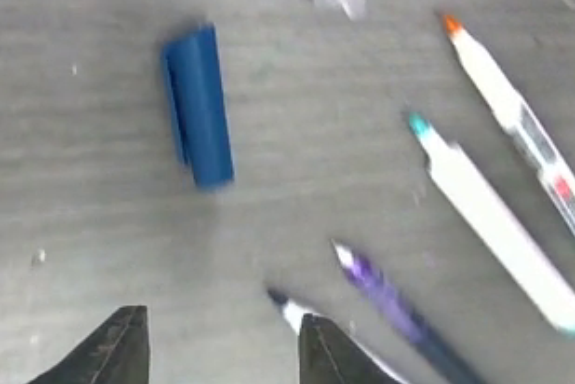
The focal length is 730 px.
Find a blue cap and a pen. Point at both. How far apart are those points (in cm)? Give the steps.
Blue cap: pixel (187, 56), depth ≈ 18.2 cm
Pen: pixel (518, 122), depth ≈ 22.5 cm
Gap in the image plane ≈ 10.0 cm
Depth gap = 22.5 - 18.2 = 4.3 cm
Straight-line distance = sqrt(gap in the image plane^2 + depth gap^2) = sqrt(10.0^2 + 4.3^2) = 10.9 cm
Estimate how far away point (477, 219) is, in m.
0.234
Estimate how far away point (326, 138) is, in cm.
21.3
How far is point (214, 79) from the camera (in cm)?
18.6
